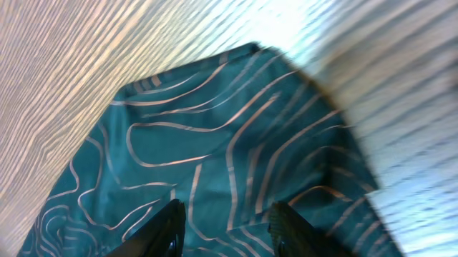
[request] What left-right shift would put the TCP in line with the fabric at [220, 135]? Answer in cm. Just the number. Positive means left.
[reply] 0.5
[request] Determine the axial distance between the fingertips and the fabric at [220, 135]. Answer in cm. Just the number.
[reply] 6.4
